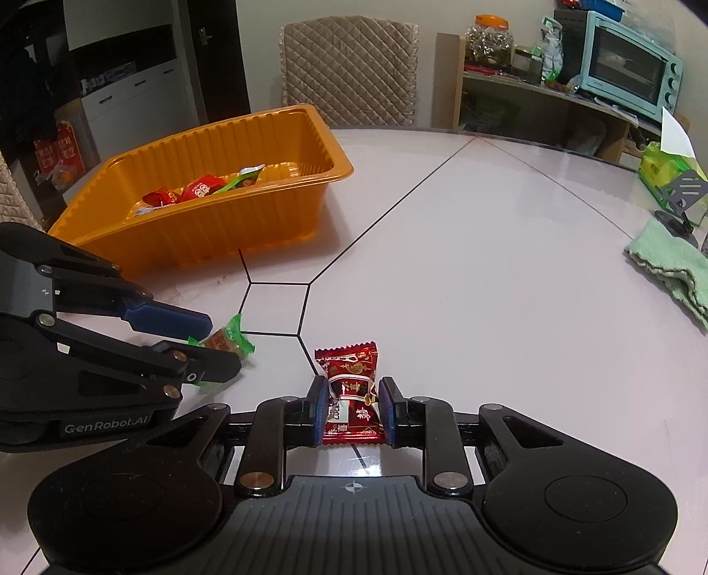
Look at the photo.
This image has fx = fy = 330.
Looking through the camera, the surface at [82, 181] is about 145 centimeters away.
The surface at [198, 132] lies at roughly 32 centimeters from the camera.
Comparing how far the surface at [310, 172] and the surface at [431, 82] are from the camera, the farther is the surface at [431, 82].
